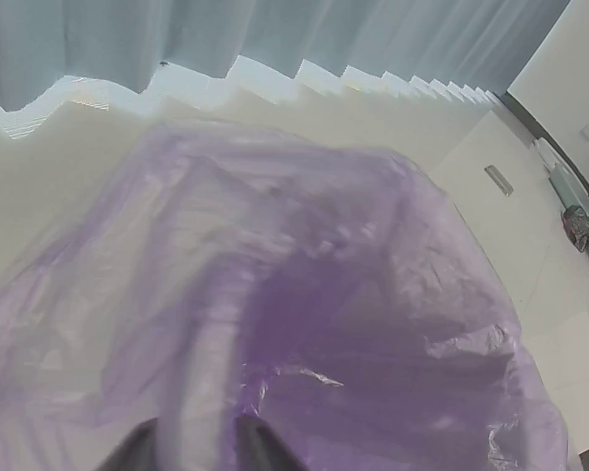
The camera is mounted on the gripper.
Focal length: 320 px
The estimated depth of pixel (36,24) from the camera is 31.8 centimeters.
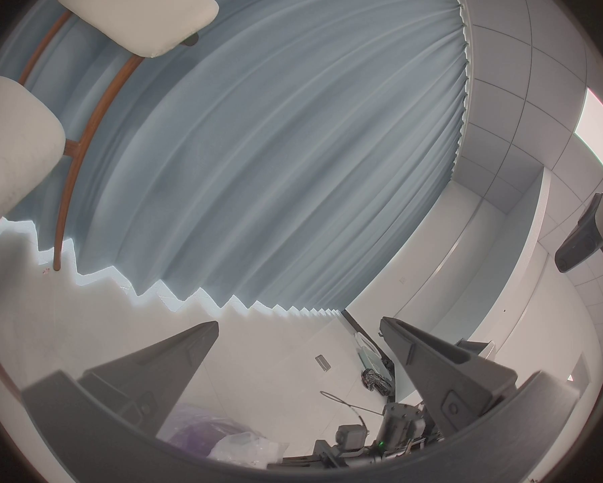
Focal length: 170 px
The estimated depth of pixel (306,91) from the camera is 38.7 centimeters.
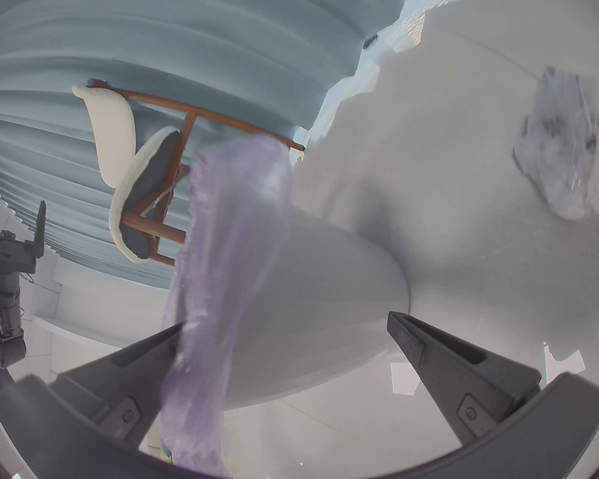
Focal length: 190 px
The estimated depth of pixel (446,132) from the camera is 20.2 centimeters.
